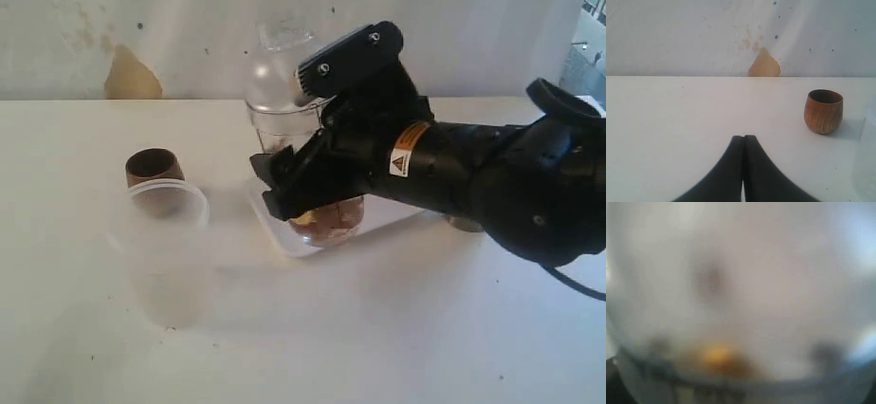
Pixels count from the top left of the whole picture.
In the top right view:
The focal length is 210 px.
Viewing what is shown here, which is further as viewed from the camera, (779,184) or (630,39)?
(630,39)

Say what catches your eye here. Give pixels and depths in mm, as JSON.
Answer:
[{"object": "frosted cup", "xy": [865, 160], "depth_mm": 245}, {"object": "wooden cup", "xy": [823, 111], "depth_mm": 348}]

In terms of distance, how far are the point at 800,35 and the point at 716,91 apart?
292 millimetres

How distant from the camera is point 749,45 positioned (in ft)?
2.07

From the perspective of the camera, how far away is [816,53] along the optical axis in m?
0.63

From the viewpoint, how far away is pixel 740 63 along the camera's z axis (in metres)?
0.66

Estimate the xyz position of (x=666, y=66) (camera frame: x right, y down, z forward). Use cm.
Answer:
(-24.2, -8.3, 68.9)

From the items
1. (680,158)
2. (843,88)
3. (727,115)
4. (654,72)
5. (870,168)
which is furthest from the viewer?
(654,72)

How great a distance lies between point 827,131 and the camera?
36.8 cm

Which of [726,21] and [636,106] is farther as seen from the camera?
[726,21]

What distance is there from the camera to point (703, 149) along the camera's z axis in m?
0.35

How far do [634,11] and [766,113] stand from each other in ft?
1.59

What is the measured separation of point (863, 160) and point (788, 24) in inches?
17.19

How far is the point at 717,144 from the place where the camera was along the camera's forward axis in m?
0.36

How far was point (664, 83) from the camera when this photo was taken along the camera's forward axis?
2.030 ft

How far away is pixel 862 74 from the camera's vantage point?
2.120ft

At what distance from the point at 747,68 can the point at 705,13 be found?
20.4 centimetres

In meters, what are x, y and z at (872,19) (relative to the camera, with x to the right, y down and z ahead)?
(0.358, -0.195, 0.568)
